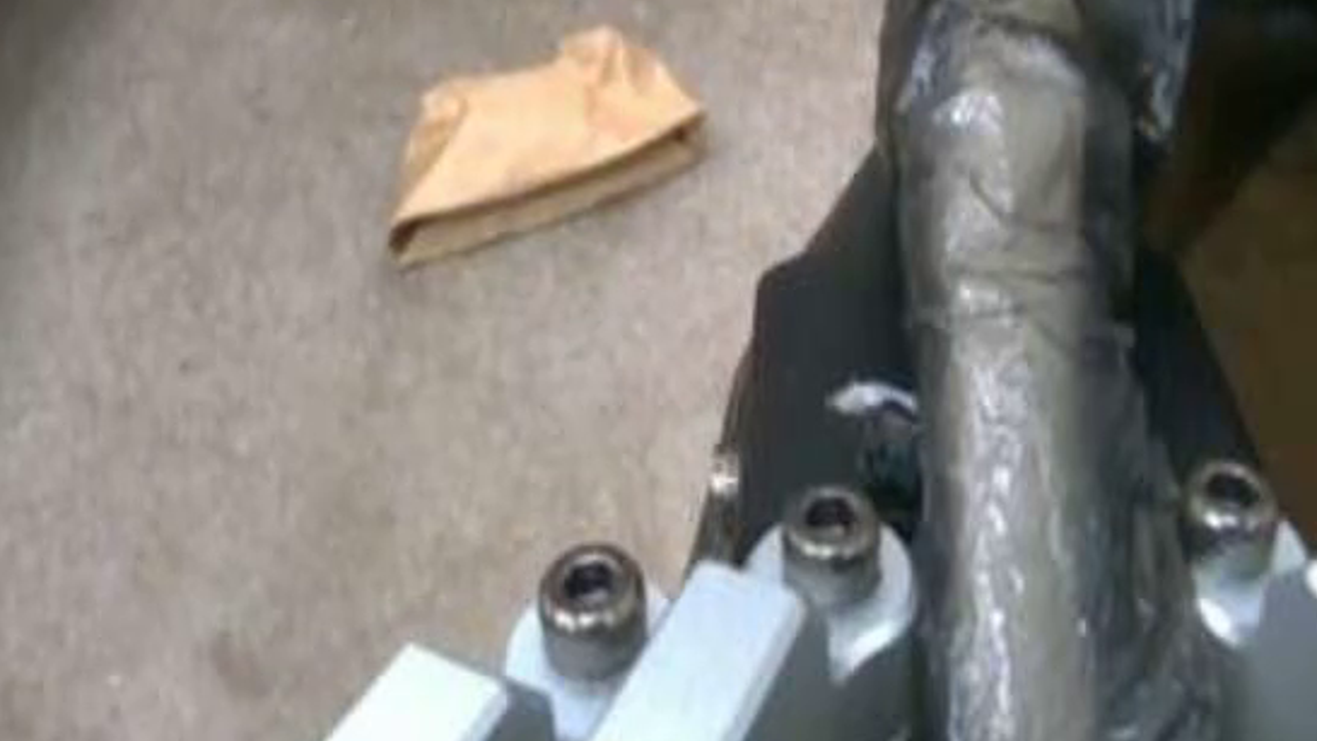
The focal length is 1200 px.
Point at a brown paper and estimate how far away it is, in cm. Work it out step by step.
Position in the image: (527, 150)
Edge pixels: (402, 185), (681, 87)
Apparent size = sqrt((681 - 402)^2 + (185 - 87)^2) = 296 px
True size: about 17.6 cm
Depth = focal length * true size / apparent size = 1200 * 17.6 / 296 = 71.4 cm
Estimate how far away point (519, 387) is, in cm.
67.3
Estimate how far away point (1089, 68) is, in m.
0.118
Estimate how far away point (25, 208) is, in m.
0.740
